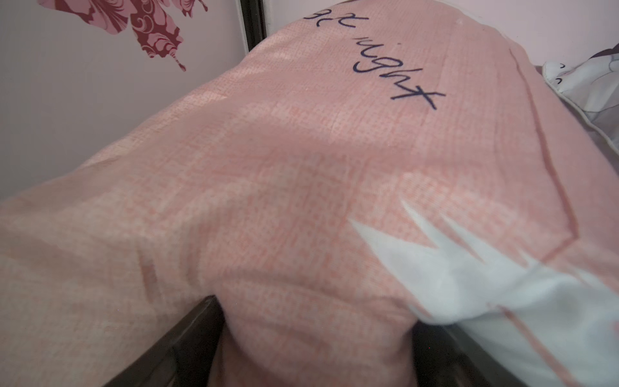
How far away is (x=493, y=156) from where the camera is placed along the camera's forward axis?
8.4 cm

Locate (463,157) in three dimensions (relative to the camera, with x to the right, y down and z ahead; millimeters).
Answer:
(57, -11, 81)

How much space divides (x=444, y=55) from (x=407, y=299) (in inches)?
6.09

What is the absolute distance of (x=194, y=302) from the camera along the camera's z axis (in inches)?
3.34

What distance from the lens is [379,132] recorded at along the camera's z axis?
0.305 feet

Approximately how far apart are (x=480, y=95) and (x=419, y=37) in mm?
86

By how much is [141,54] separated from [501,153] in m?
0.377

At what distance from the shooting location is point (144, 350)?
0.269ft

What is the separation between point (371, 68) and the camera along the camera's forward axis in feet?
0.445

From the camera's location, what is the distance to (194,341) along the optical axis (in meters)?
0.075

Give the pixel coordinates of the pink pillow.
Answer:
[301,167]

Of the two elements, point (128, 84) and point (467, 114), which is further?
point (128, 84)

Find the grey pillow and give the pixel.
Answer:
(583,87)

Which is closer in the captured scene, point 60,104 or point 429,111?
point 429,111

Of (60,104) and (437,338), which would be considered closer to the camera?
(437,338)

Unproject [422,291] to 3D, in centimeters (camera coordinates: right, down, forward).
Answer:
(3.6, 3.1, 7.0)

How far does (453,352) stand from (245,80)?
16.3cm

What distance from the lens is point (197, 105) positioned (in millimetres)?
135

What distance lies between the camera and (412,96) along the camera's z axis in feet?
0.361
